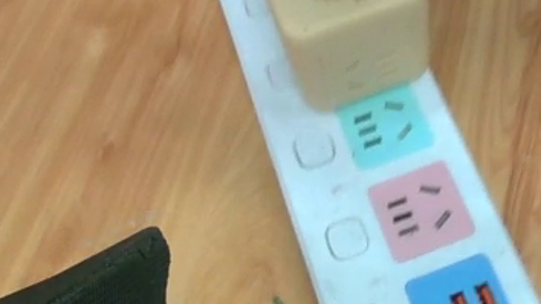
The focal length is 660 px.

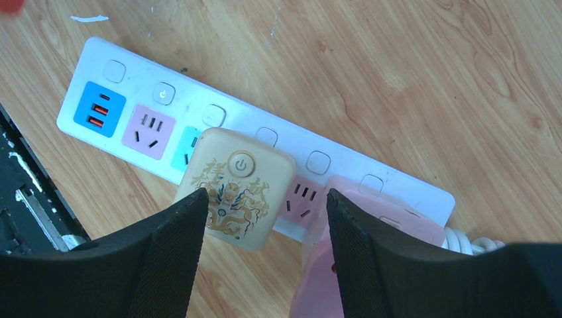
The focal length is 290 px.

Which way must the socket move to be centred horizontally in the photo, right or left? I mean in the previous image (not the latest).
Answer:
Left
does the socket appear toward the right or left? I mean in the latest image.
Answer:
Left
